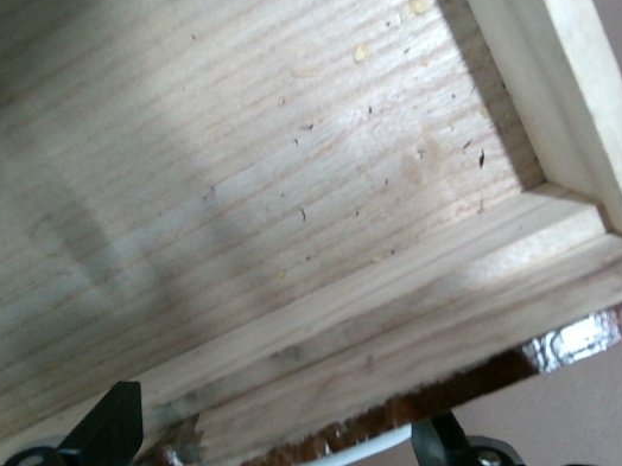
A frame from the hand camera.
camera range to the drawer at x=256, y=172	0.174 m.
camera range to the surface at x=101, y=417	0.127 m.
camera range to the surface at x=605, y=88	0.106 m.
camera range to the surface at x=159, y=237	0.184 m.
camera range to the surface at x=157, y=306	0.191 m.
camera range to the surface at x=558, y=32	0.105 m.
